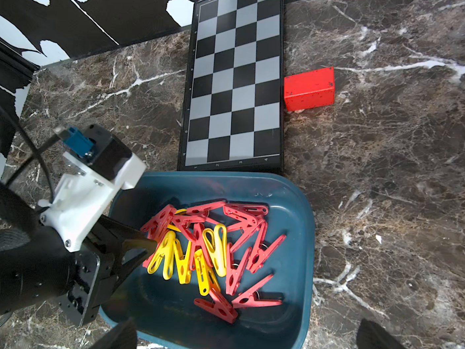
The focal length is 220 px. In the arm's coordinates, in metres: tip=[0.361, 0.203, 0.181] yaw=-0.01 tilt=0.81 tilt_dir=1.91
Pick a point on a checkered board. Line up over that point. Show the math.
Checkered board: pixel (234, 85)
Where the gripper would land: (297, 295)
Offset right in the picture ≈ -0.063 m
Offset up in the picture ≈ 0.248 m
Picture right, in the arm's axes = (cos(yaw), sin(yaw)) = (cos(-0.01), sin(-0.01)) = (1.000, -0.010)
Picture up, in the arm's axes = (-sin(yaw), cos(yaw)) = (0.010, 1.000)
Move = offset right × picture right + offset up × picture up = -0.063 × (1.000, -0.010) + 0.248 × (0.010, 1.000) = (-0.061, 0.249) m
Goal = tip + move = (0.361, 0.203) + (-0.061, 0.249) = (0.300, 0.452) m
Distance to move = √((-0.061)² + 0.249²) = 0.256 m
Lined up already (within 0.02 m)? 0.256 ≥ 0.02, so no
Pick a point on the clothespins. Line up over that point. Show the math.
Clothespins: pixel (205, 253)
Where the gripper would land: (297, 295)
Offset right in the picture ≈ -0.109 m
Offset up in the picture ≈ 0.043 m
Picture right, in the arm's axes = (cos(yaw), sin(yaw)) = (cos(-0.01), sin(-0.01)) = (1.000, -0.010)
Picture up, in the arm's axes = (-sin(yaw), cos(yaw)) = (0.010, 1.000)
Move = offset right × picture right + offset up × picture up = -0.109 × (1.000, -0.010) + 0.043 × (0.010, 1.000) = (-0.109, 0.044) m
Goal = tip + move = (0.361, 0.203) + (-0.109, 0.044) = (0.252, 0.247) m
Distance to move = √((-0.109)² + 0.044²) = 0.118 m
Lined up already (within 0.02 m)? 0.118 ≥ 0.02, so no
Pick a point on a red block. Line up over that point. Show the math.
Red block: pixel (309, 89)
Where the gripper would land: (297, 295)
Offset right in the picture ≈ 0.032 m
Offset up in the picture ≈ 0.217 m
Picture right, in the arm's axes = (cos(yaw), sin(yaw)) = (cos(-0.01), sin(-0.01)) = (1.000, -0.010)
Picture up, in the arm's axes = (-sin(yaw), cos(yaw)) = (0.010, 1.000)
Move = offset right × picture right + offset up × picture up = 0.032 × (1.000, -0.010) + 0.217 × (0.010, 1.000) = (0.034, 0.217) m
Goal = tip + move = (0.361, 0.203) + (0.034, 0.217) = (0.395, 0.420) m
Distance to move = √(0.034² + 0.217²) = 0.220 m
Lined up already (within 0.02 m)? 0.220 ≥ 0.02, so no
